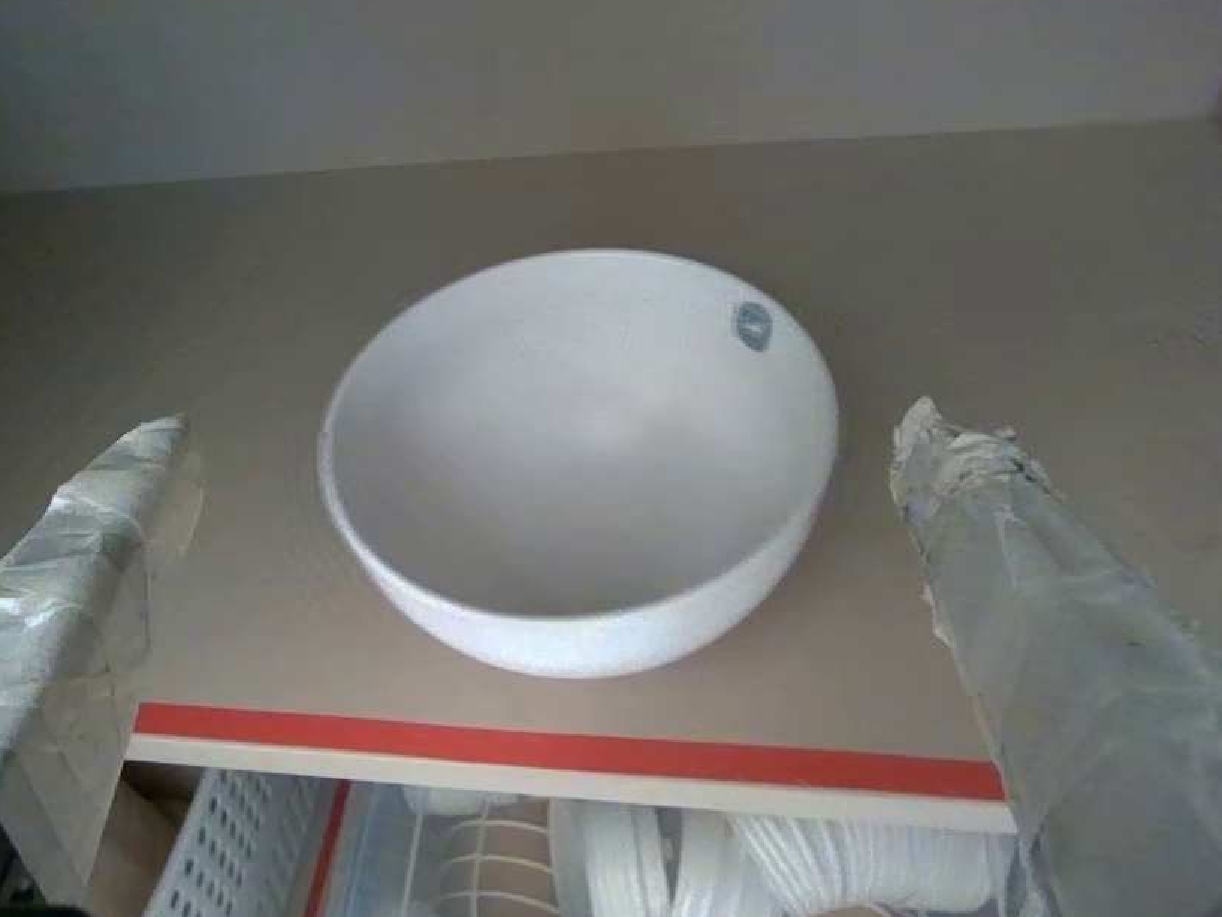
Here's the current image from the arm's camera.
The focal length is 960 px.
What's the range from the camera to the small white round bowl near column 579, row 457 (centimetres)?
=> 27.7cm
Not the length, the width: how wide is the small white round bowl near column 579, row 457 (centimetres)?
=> 11.8cm
